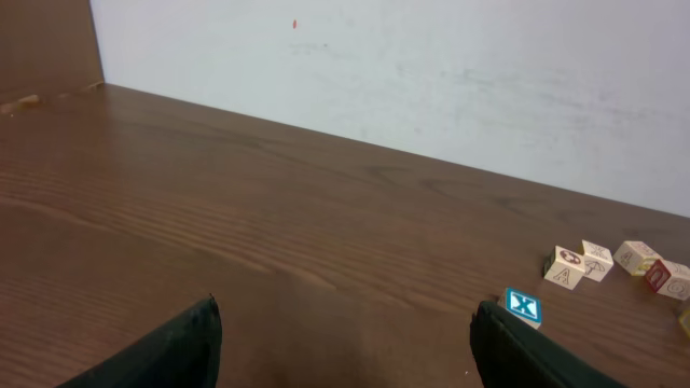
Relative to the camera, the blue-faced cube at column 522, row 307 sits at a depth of 29.8 centimeters.
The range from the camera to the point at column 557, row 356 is 6.4 centimeters.
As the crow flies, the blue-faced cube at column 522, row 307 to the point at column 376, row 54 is 41.2 centimeters.
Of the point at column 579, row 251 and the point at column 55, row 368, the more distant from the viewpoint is the point at column 579, row 251.
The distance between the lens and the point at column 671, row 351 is 32.6 centimeters.
